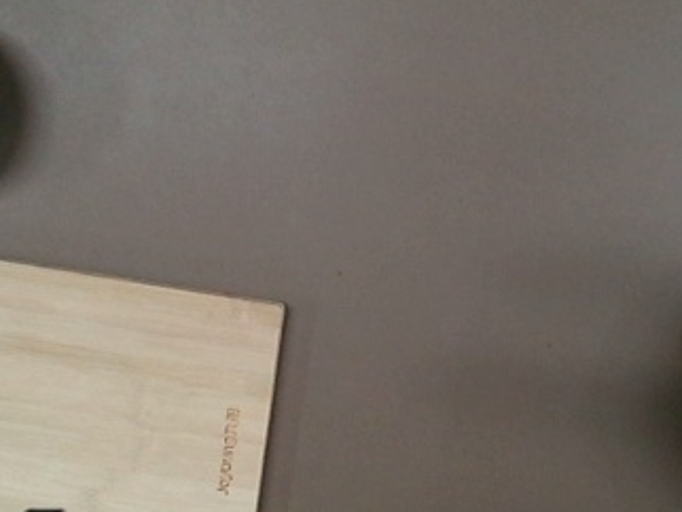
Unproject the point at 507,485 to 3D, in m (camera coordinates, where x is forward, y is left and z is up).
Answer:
(0.634, -0.129, -0.179)

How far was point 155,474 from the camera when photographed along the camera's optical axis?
64.1cm

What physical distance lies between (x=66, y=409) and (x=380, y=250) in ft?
0.891

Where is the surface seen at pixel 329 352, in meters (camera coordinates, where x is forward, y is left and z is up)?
(0.631, 0.009, -0.074)

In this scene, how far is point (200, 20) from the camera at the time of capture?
0.607 meters

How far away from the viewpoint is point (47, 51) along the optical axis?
2.030 ft

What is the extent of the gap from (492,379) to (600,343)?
0.086 m

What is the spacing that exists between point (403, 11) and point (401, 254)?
0.587 ft

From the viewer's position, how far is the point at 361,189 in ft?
2.016

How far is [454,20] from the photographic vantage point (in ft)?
1.950

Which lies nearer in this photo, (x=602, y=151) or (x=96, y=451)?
(x=602, y=151)

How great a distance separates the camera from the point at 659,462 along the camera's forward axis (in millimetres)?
624

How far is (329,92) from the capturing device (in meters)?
0.607

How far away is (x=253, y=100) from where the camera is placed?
0.612 meters

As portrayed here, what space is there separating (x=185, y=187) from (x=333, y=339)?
16.1cm

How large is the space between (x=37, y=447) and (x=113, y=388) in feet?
0.261

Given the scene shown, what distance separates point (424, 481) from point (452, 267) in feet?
0.556

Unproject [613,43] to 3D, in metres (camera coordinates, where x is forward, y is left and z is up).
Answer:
(0.588, -0.198, 0.154)

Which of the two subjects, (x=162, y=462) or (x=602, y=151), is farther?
(x=162, y=462)

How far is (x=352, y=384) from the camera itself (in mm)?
633
